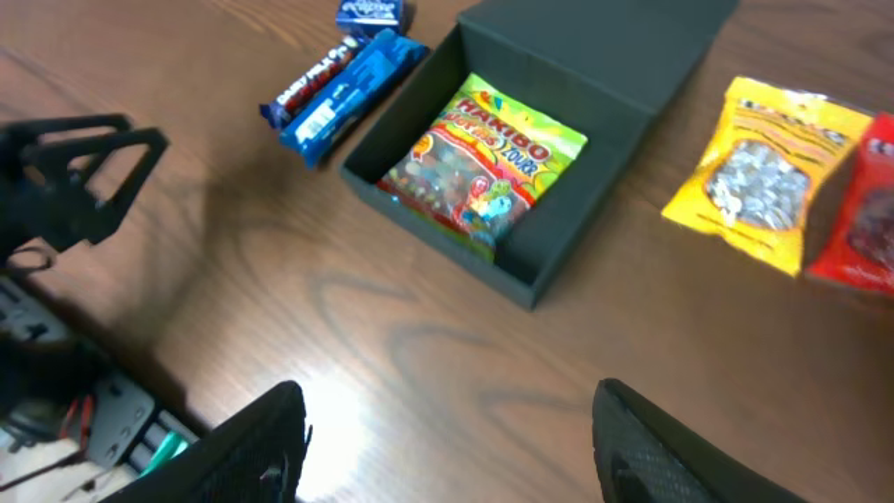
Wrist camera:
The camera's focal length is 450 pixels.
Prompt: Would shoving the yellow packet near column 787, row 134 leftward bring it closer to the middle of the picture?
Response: yes

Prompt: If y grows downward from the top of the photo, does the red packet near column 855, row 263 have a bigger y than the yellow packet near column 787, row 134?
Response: yes

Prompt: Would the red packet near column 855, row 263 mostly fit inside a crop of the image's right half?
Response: yes

